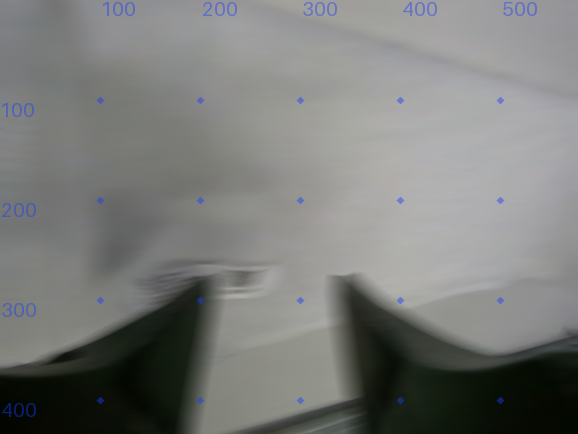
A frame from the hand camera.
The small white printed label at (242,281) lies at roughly 0.224 m from the camera.
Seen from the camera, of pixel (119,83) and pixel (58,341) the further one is pixel (58,341).
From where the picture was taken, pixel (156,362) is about 0.085 m away.
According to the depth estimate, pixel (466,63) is 0.236 m from the camera.
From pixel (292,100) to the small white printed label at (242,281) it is 0.114 m.
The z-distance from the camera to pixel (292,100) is 0.189 m.
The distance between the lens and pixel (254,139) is 0.188 m.
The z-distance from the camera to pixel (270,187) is 0.205 m.
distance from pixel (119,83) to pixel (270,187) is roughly 0.092 m
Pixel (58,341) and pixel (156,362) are 0.138 m apart.
